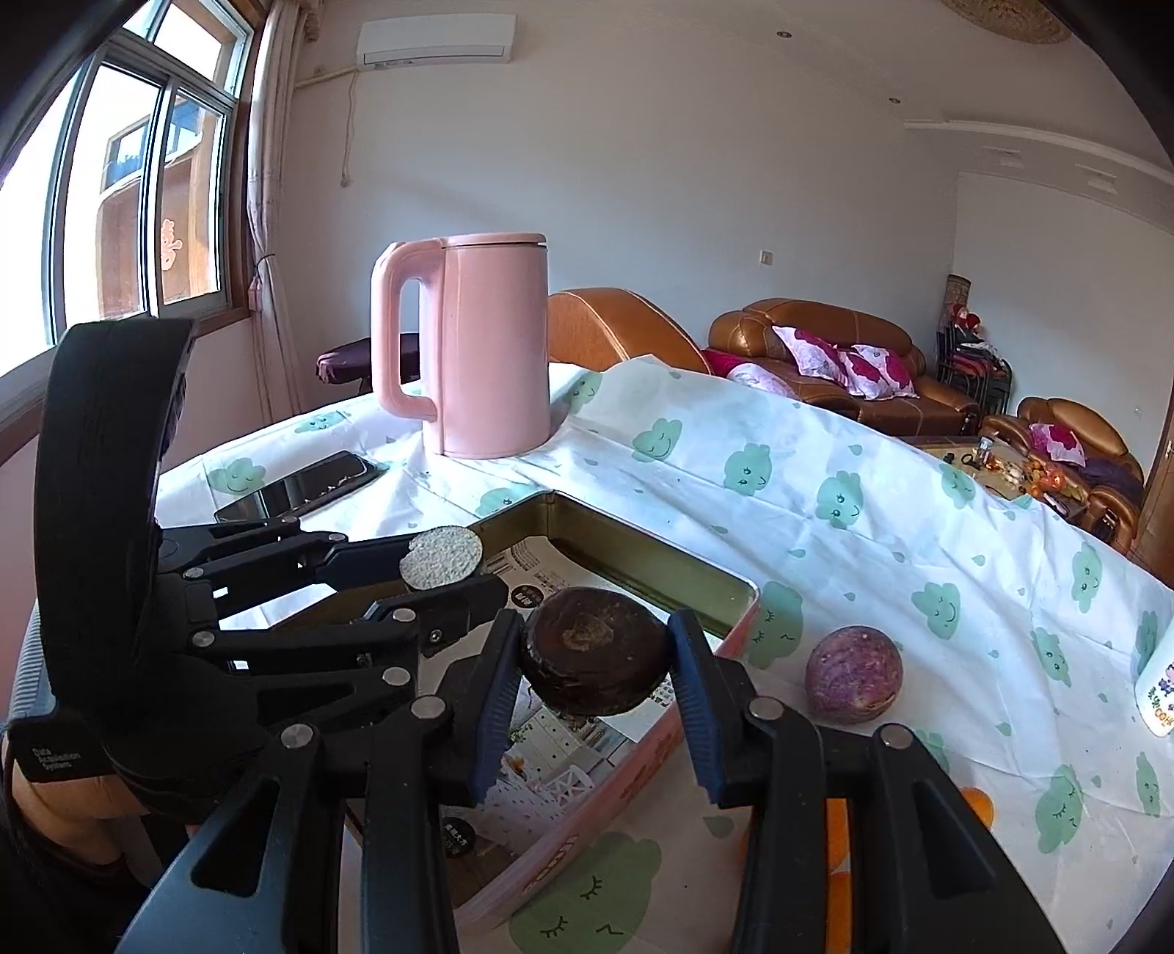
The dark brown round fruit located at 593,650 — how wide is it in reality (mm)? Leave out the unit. 35
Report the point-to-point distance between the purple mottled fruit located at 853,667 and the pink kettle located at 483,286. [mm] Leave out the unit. 388
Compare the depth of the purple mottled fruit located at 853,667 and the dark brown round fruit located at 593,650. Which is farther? purple mottled fruit
